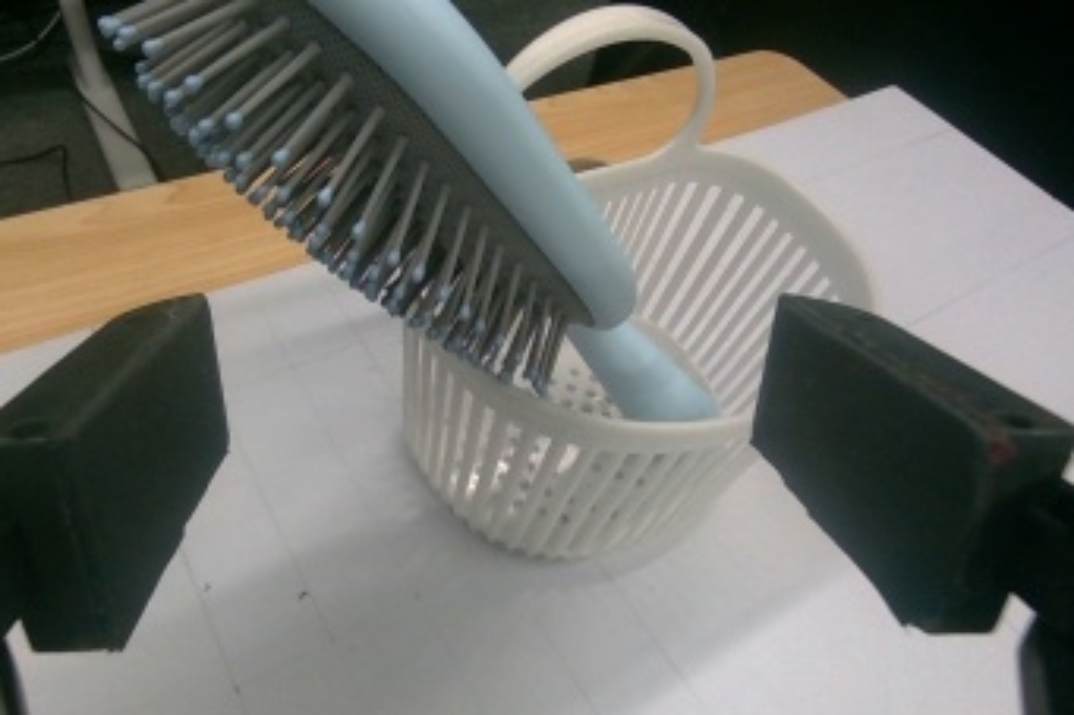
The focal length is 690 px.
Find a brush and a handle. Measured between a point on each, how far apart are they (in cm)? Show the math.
Brush: at (351, 108), depth ≈ 10.0 cm
Handle: at (581, 42), depth ≈ 16.7 cm
Gap across the image ≈ 6.3 cm
Depth gap = 16.7 - 10.0 = 6.7 cm
Distance = sqrt(gap across the image^2 + depth gap^2) = sqrt(6.3^2 + 6.7^2) = 9.2 cm
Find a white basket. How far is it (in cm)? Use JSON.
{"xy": [571, 480], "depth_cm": 18.2}
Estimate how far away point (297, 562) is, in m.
0.223
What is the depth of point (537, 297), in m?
0.138
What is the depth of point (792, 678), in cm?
22.2
